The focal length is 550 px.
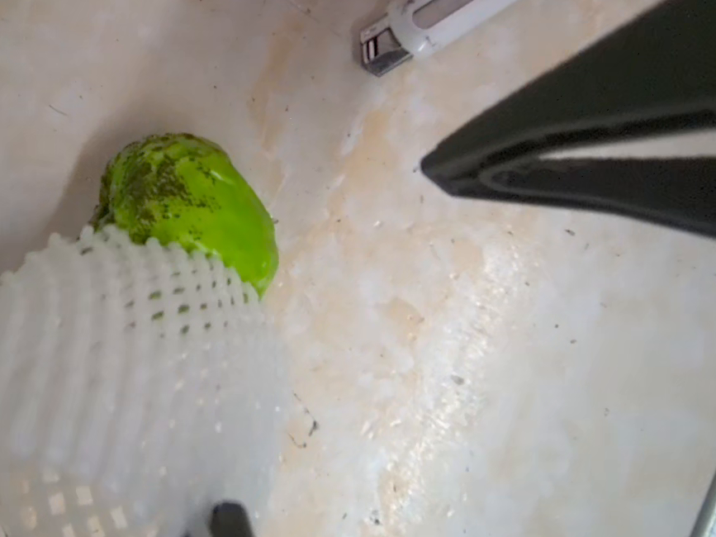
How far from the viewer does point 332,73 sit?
0.245 meters

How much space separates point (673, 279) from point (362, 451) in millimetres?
147

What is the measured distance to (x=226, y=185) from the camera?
6.98 inches

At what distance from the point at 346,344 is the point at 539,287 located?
0.276 ft

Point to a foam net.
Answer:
(80, 367)

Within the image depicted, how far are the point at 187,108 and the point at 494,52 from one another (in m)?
0.136

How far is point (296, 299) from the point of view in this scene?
0.781 feet

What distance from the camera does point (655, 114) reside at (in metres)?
0.098

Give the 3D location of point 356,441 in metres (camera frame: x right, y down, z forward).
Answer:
(-0.004, 0.066, 0.243)

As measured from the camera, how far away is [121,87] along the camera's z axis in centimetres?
22.0

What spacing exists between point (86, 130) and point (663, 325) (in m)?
0.255

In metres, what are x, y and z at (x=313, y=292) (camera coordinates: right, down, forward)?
(-0.020, 0.009, 0.240)

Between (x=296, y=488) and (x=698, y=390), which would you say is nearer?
(x=296, y=488)

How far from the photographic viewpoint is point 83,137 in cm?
21.6

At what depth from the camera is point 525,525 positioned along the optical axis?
10.24 inches

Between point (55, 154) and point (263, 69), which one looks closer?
point (55, 154)

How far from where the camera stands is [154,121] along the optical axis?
0.224 m

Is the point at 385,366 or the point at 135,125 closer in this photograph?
the point at 135,125
